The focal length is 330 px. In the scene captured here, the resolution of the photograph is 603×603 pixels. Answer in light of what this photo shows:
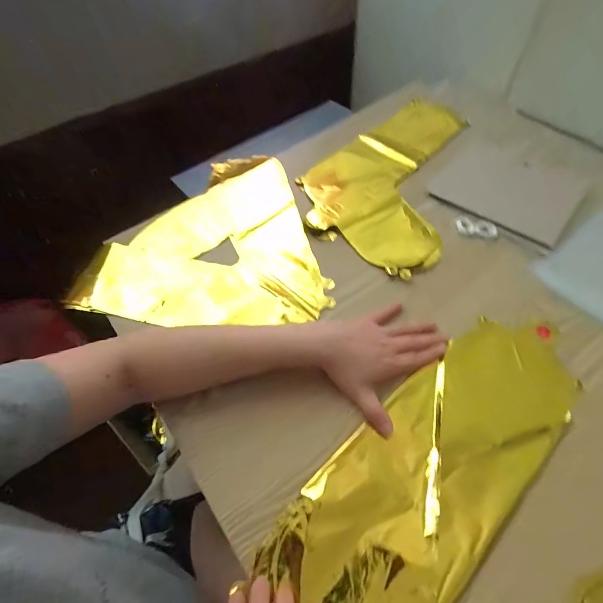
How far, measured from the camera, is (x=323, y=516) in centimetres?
29.1

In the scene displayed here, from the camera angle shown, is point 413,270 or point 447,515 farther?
point 413,270

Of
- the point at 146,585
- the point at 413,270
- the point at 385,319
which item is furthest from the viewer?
the point at 413,270

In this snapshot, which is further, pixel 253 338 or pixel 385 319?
pixel 385 319

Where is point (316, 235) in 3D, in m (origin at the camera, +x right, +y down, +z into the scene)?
(0.022, -0.097, 0.483)

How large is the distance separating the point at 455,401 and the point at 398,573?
160 mm

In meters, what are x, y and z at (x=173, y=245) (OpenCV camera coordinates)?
(-0.182, -0.079, 0.465)

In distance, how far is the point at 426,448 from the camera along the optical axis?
0.32 m

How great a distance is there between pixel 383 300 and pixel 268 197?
0.899 feet

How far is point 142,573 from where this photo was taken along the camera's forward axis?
0.867 feet

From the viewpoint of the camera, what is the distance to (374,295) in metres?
0.42

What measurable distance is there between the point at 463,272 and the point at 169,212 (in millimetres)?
440

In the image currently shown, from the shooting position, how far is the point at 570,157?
0.59 metres

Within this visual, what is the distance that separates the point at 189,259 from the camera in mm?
467

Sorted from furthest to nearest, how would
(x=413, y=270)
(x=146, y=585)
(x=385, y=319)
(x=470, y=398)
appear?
(x=413, y=270) → (x=385, y=319) → (x=470, y=398) → (x=146, y=585)

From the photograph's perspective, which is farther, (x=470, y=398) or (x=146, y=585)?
(x=470, y=398)

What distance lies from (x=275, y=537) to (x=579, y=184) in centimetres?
73.2

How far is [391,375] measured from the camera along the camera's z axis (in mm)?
348

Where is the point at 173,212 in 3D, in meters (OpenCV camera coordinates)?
(-0.199, -0.138, 0.509)

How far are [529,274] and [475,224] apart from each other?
101 millimetres

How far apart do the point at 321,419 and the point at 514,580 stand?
0.672 ft

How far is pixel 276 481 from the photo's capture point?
308 millimetres

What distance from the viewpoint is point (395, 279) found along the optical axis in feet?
1.42
